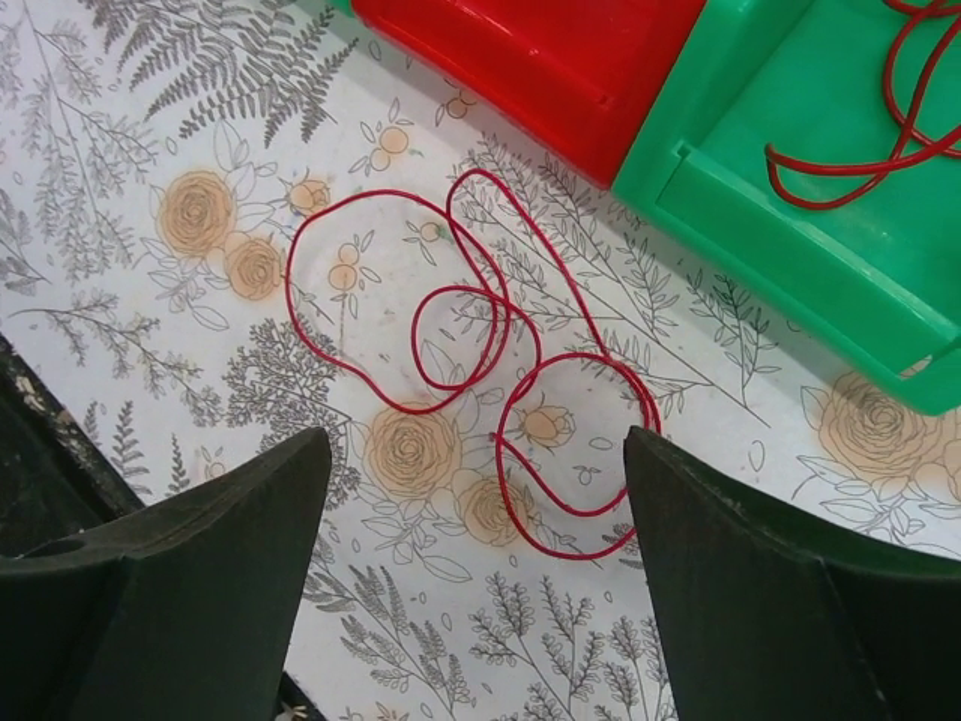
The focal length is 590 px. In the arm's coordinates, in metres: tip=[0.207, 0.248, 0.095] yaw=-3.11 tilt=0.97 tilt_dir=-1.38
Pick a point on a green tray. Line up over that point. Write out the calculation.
Green tray: at (783, 74)
Spot straight below the gripper: (525, 432)
Error right in the picture: about 0.095 m
Error up in the picture: about 0.128 m
Picture right, in the arm's axes = (cos(yaw), sin(yaw)) = (cos(-3.11), sin(-3.11)) = (-1.000, -0.032)
Picture up, in the arm's axes = (-sin(yaw), cos(yaw)) = (0.032, -1.000)
Move = error right * picture right + error up * picture up = 0.095 * (-1.000, -0.032) + 0.128 * (0.032, -1.000) = (-0.091, -0.131) m
Goal = tip + move = (0.207, 0.248) + (-0.091, -0.131) = (0.116, 0.117) m
Distance to move = sqrt((-0.091)^2 + (-0.131)^2) = 0.160 m
Lined up before moving (within 0.02 m)? 0.160 >= 0.02, so no
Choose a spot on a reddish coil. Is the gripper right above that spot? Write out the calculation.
Reddish coil: at (505, 308)
Spot straight below the gripper: (525, 432)
Error right in the picture: about -0.007 m
Error up in the picture: about 0.049 m
Picture right, in the arm's axes = (cos(yaw), sin(yaw)) = (cos(-3.11), sin(-3.11)) = (-1.000, -0.032)
Picture up, in the arm's axes = (-sin(yaw), cos(yaw)) = (0.032, -1.000)
Move = error right * picture right + error up * picture up = -0.007 * (-1.000, -0.032) + 0.049 * (0.032, -1.000) = (0.009, -0.049) m
Goal = tip + move = (0.207, 0.248) + (0.009, -0.049) = (0.216, 0.199) m
Distance to move = sqrt(0.009^2 + (-0.049)^2) = 0.050 m
Lined up (within 0.02 m)? 0.050 >= 0.02, so no
